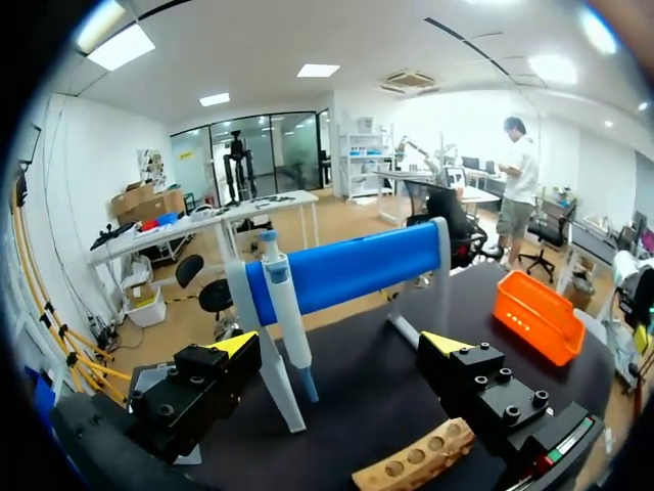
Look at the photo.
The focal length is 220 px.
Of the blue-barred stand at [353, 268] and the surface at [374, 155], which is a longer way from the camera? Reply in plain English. The surface at [374, 155] is further.
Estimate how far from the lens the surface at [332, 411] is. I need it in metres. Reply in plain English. It's 0.30 metres away.
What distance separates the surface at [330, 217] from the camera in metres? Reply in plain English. It's about 3.60 metres away.
